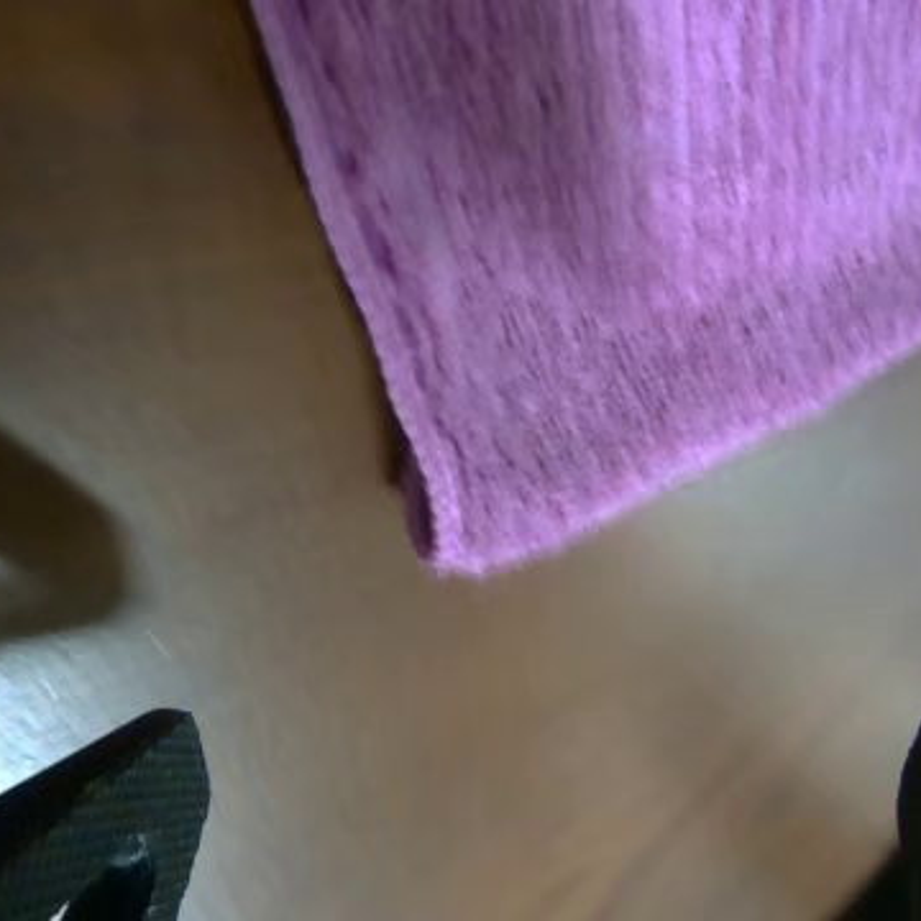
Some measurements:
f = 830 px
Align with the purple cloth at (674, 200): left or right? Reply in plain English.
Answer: The answer is right.
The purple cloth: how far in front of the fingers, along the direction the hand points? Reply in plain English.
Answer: That'd be 7.2 cm.
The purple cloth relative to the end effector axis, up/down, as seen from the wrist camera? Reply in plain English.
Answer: 5.1 cm up.
